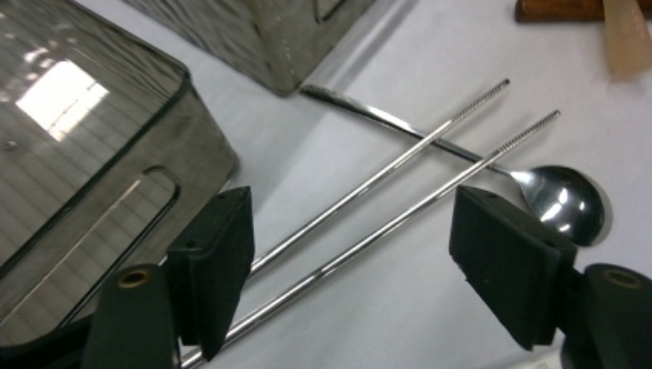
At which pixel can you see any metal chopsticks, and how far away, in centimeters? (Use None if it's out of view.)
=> (415, 209), 18 centimeters
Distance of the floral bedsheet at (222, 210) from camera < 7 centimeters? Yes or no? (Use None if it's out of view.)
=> None
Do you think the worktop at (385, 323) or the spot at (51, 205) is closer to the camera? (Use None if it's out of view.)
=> The worktop at (385, 323) is closer to the camera.
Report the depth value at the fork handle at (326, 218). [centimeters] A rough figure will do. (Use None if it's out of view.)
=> None
